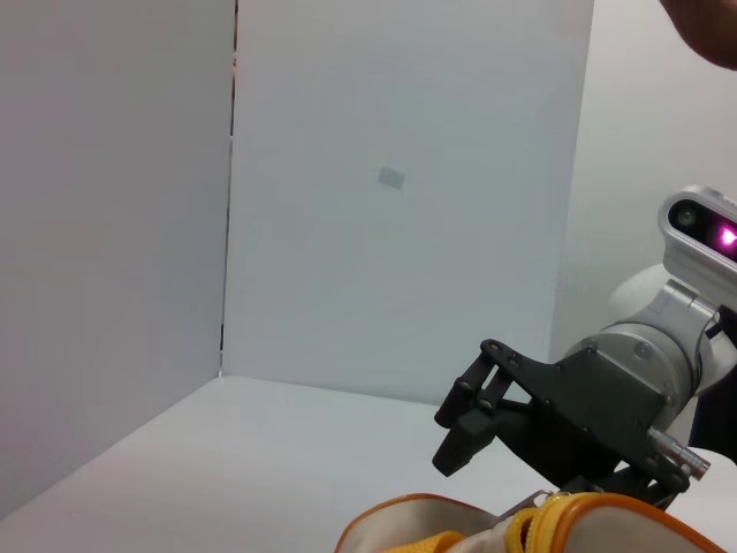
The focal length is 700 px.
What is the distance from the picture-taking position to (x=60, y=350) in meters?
0.579

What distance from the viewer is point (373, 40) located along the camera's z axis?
81.6cm

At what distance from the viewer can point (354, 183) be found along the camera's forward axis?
847 mm

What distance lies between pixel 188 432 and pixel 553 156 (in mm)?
498

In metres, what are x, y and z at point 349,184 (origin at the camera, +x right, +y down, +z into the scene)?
(-0.014, -0.115, 0.849)

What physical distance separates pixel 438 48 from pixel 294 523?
535 millimetres

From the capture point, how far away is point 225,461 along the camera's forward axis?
666 millimetres

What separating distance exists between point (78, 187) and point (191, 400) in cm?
32.2

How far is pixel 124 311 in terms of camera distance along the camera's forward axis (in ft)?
2.200

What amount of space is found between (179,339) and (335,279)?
0.202 m

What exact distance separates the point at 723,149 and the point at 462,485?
117.7 centimetres

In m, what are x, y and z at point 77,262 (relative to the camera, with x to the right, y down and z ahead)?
(-0.236, -0.015, 0.589)

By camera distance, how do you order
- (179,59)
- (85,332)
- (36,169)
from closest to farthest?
(36,169) < (85,332) < (179,59)

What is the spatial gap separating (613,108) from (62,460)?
4.429ft

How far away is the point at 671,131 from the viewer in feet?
4.923

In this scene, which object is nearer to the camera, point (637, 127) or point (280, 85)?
point (280, 85)

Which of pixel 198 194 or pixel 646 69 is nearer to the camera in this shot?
pixel 198 194

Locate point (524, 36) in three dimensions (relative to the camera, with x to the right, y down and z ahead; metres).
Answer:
(0.180, -0.268, 0.779)

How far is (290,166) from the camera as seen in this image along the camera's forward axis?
0.861 metres

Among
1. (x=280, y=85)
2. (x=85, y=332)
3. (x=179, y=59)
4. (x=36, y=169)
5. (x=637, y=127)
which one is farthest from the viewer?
(x=637, y=127)

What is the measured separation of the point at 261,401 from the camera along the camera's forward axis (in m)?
0.829

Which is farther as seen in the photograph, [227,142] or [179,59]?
[227,142]

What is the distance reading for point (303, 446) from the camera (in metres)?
0.712
